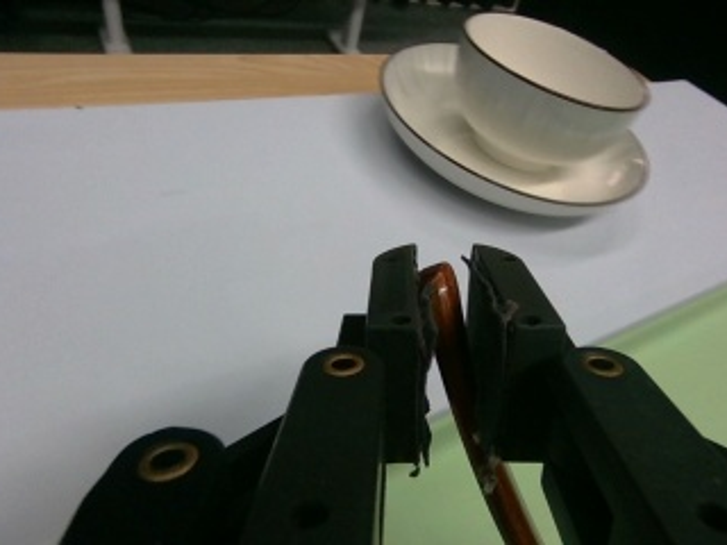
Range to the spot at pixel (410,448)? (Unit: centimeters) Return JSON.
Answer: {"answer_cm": 8.1}
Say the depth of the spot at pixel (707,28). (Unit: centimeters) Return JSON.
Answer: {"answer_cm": 95.1}
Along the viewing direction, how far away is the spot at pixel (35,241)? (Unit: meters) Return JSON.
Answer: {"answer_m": 0.203}
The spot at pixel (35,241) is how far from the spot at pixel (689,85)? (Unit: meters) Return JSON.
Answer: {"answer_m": 0.627}
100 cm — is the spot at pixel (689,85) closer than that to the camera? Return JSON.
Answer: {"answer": true}
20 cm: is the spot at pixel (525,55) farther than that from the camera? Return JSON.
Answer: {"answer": true}
